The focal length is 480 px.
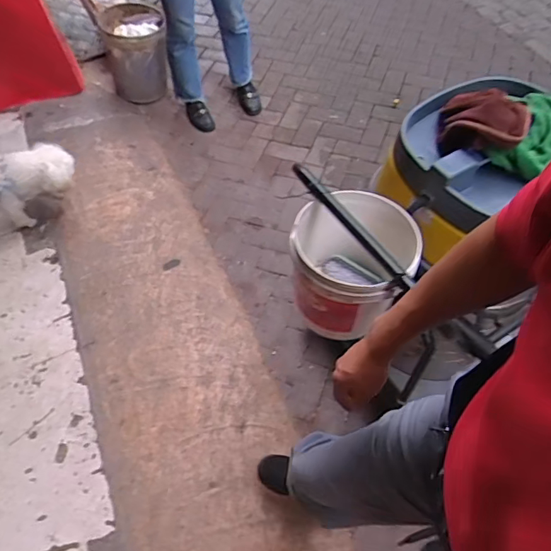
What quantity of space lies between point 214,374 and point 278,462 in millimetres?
393

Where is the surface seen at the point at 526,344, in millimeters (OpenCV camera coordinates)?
(177, 49, 341)

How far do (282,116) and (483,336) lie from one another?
181.3 cm

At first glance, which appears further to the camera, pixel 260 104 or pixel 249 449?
pixel 260 104

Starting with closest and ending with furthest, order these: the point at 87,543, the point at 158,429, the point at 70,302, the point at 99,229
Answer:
the point at 87,543 < the point at 158,429 < the point at 70,302 < the point at 99,229

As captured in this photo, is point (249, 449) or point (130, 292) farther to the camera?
point (130, 292)

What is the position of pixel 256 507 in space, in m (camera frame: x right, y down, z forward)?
(-0.054, 0.674, 1.403)

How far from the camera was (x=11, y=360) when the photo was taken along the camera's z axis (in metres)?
1.614

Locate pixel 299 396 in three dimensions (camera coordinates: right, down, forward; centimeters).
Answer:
(8.3, 41.5, 166.3)

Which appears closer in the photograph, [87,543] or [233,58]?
[87,543]

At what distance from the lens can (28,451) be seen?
1.448 m

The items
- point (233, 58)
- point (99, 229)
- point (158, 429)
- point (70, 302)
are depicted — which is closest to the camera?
point (158, 429)

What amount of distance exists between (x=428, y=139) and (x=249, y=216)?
119.6 cm

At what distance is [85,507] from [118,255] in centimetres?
91.1

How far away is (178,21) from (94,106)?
2.167 ft

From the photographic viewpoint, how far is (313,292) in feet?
2.945

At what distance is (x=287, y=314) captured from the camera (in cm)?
185.9

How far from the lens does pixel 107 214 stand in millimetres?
2034

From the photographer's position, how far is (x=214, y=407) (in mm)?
1553

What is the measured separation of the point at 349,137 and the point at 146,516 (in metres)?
1.958

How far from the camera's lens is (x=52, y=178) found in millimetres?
1812

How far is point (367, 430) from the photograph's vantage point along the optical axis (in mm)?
814

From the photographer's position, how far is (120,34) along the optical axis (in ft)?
7.751
